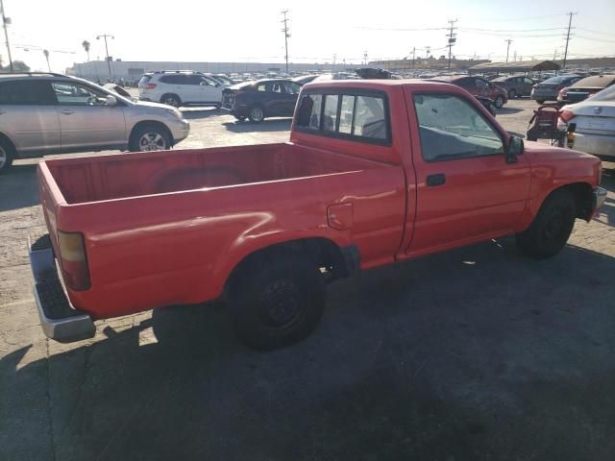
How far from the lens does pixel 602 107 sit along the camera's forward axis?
7066 millimetres

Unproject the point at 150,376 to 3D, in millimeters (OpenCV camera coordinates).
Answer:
(-1073, 994, 3041)

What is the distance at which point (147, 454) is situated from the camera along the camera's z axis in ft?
7.89

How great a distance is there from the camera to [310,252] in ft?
11.0

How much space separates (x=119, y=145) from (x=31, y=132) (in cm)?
164

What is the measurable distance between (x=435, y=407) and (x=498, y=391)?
46 cm

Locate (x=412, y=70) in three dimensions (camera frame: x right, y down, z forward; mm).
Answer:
(17584, -26737, 74438)

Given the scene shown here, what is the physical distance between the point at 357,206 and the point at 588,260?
3.16 m

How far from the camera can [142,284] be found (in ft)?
8.46

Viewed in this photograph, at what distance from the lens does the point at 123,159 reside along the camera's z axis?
157 inches

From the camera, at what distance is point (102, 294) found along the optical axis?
248 cm

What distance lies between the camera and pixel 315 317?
3.35 m

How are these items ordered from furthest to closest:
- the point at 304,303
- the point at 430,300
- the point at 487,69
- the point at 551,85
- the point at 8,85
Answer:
the point at 487,69 → the point at 551,85 → the point at 8,85 → the point at 430,300 → the point at 304,303

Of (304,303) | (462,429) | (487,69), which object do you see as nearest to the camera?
(462,429)

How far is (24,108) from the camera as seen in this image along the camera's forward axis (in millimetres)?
8648

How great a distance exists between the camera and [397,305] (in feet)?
13.0

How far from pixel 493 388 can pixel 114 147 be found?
29.9ft

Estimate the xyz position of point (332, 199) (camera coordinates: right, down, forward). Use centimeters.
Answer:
(17, -21, 306)

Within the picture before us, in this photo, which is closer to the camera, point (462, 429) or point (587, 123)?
point (462, 429)

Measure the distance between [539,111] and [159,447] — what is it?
8.40 metres

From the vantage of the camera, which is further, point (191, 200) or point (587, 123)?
point (587, 123)

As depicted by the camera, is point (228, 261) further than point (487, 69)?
No

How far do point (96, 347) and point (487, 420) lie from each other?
9.13 feet
